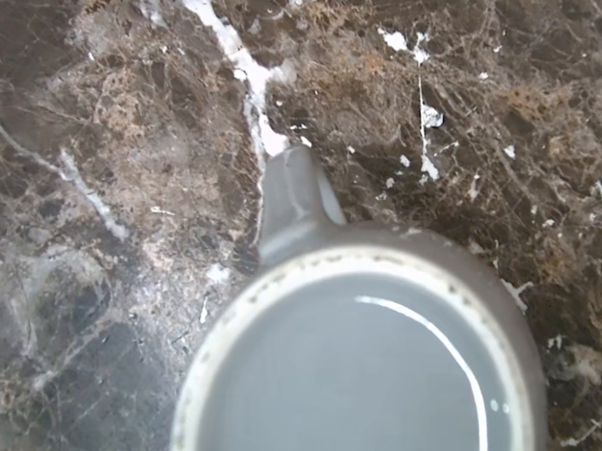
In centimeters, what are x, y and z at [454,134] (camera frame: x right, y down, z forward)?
(6.3, -3.5, 16.8)

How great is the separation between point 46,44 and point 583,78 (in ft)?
0.767

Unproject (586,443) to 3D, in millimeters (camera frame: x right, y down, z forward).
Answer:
(101, 74, 134)

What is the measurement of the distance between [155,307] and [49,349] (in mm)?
42

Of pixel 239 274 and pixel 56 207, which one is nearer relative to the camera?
pixel 239 274

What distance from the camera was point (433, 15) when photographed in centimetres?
18.1

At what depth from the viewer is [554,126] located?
6.19 inches

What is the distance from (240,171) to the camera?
190mm

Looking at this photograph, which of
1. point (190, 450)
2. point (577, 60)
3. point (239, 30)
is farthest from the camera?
point (239, 30)

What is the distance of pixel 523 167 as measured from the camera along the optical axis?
15.8 centimetres

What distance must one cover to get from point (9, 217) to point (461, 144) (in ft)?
0.607

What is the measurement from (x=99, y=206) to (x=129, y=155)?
0.88 inches

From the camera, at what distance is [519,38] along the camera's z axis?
0.552 feet

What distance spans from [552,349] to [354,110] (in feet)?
0.391

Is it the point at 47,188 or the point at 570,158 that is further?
the point at 47,188

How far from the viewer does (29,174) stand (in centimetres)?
21.4

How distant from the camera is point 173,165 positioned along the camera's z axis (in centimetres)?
19.8

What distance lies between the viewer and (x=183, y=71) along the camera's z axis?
0.675 feet

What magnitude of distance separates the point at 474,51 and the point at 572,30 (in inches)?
1.73

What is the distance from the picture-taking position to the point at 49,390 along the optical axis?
19.3cm

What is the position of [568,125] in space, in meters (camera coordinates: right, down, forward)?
(0.109, -0.039, 0.156)

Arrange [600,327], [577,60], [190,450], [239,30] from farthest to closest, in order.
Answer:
[239,30]
[577,60]
[600,327]
[190,450]

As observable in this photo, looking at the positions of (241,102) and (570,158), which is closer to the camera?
(570,158)
